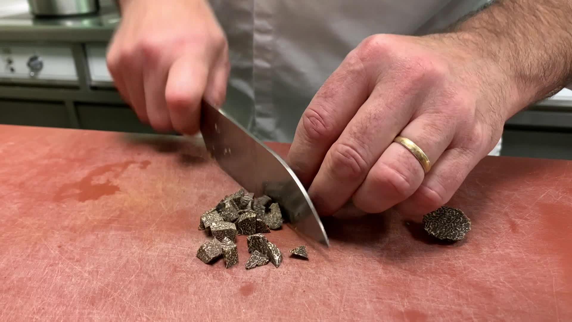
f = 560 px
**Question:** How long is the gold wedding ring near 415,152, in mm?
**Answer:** approximately 19mm

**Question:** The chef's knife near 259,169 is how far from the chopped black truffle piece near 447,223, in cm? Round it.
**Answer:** approximately 10cm

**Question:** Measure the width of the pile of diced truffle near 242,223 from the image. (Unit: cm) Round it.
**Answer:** approximately 5cm

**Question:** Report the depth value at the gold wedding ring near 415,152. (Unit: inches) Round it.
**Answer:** approximately 9in

